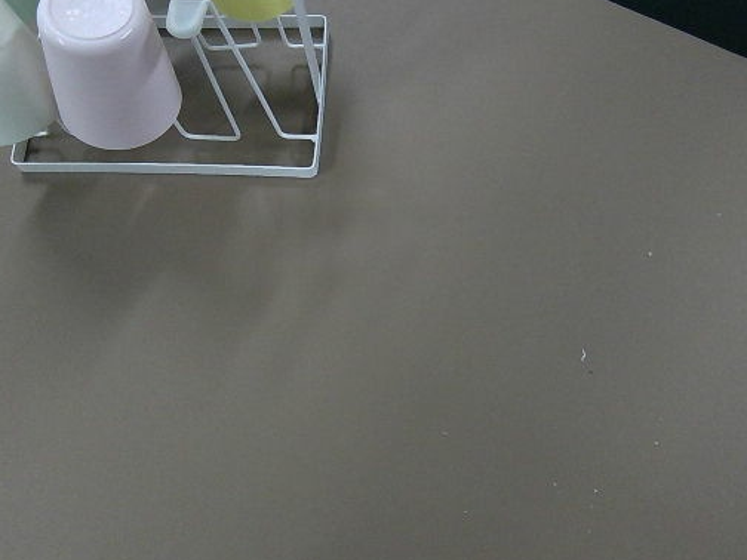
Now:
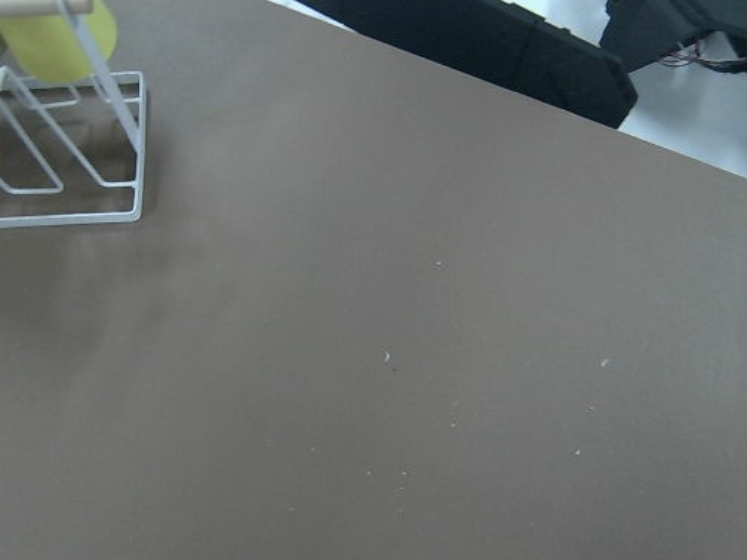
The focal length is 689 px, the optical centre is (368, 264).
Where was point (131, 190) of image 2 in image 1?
[310, 144]
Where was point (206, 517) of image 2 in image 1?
[372, 508]
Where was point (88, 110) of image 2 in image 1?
[267, 54]
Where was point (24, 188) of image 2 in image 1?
[200, 134]
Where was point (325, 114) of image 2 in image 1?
[524, 73]
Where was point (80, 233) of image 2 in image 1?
[253, 187]
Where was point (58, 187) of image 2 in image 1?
[236, 135]
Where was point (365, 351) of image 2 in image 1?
[556, 346]
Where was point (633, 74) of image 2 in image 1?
out of view
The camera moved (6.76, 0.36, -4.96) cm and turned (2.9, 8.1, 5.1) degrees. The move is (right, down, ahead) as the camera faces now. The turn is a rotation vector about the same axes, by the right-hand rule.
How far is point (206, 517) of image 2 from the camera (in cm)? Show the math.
In image 1: (372, 508)
Lens distortion: small
Without the rotation = (372, 508) rotated by (-2.9, -8.1, -5.1) degrees = (297, 553)
Disparity in x = 297 − 206 = 91 px
Pixels from centre = 297 − 368 = -71 px
Depth = (focal length × move right − pixels from centre × move ahead) / disparity = (689 × 6.76 − (-71) × (-4.96)) / 91 = (4657.64 − 352.16) / 91 = 4305.48 / 91 = 47.3 cm
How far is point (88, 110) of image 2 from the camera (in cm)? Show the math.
In image 1: (267, 54)
Lens distortion: small
Without the rotation = (267, 54) rotated by (-2.9, -8.1, -5.1) degrees = (150, 100)
Disparity in x = 150 − 88 = 62 px
Pixels from centre = 150 − 368 = -218 px
Depth = (focal length × move right − pixels from centre × move ahead) / disparity = (689 × 6.76 − (-218) × (-4.96)) / 62 = (4657.64 − 1081.28) / 62 = 3576.36 / 62 = 57.7 cm
